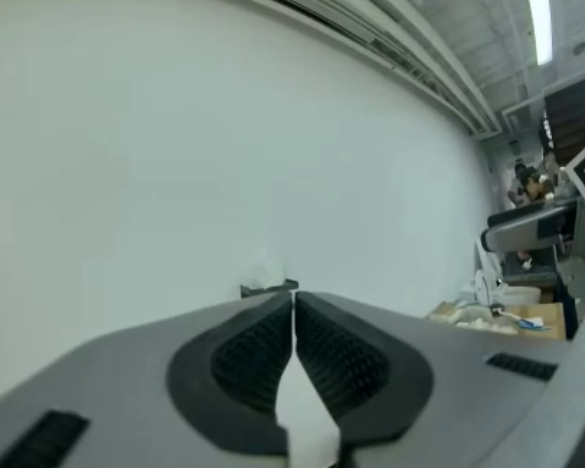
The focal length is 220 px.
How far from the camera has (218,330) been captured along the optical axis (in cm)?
7.7

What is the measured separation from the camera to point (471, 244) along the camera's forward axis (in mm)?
1878

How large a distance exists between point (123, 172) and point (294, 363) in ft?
2.818

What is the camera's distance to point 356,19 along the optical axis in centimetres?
90.5

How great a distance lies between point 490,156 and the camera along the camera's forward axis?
2891 millimetres

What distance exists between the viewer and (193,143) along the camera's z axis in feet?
2.072

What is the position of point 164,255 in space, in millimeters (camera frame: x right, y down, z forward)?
(-364, 73, 583)

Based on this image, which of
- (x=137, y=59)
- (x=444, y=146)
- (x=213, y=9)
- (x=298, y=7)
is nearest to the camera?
(x=137, y=59)

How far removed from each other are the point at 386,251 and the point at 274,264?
0.670m

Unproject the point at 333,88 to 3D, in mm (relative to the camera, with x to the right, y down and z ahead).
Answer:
(230, -785, 1001)

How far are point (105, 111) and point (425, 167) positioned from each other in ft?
6.205

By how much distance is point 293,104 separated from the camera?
852 millimetres

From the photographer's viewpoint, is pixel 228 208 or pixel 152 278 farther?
pixel 228 208

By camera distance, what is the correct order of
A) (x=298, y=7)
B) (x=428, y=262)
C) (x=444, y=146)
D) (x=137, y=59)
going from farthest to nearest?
(x=444, y=146) > (x=428, y=262) > (x=298, y=7) > (x=137, y=59)

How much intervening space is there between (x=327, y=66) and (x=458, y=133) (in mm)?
2255

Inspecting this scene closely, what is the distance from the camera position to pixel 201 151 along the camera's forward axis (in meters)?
0.645

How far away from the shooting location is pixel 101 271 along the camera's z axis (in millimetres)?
491

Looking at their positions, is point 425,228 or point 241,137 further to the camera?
point 425,228

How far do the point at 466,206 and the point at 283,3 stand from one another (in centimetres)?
239.1

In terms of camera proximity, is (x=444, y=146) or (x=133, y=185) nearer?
(x=133, y=185)

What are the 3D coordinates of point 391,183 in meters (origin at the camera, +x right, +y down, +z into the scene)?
(0.575, -0.277, 1.171)

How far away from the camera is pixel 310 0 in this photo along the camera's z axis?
0.779 metres

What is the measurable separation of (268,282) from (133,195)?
47.7 cm
